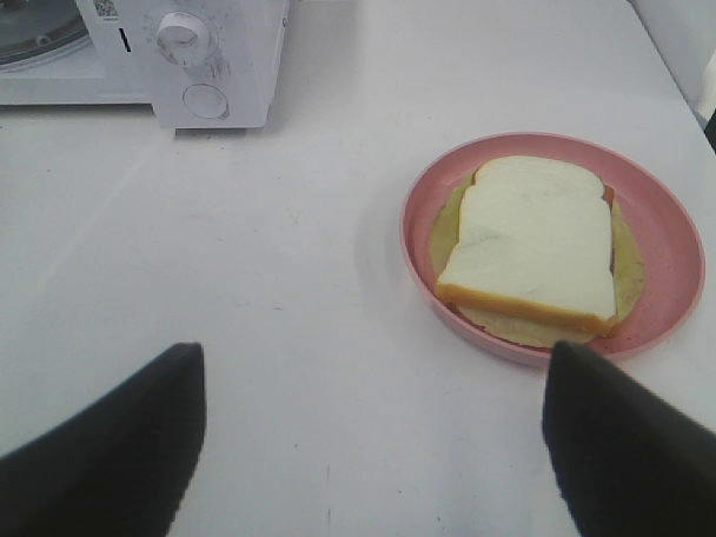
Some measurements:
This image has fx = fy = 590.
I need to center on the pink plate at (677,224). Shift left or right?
Right.

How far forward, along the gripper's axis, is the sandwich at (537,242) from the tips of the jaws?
259 millimeters.

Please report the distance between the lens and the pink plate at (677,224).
434 millimeters.

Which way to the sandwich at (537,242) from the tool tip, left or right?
Right.

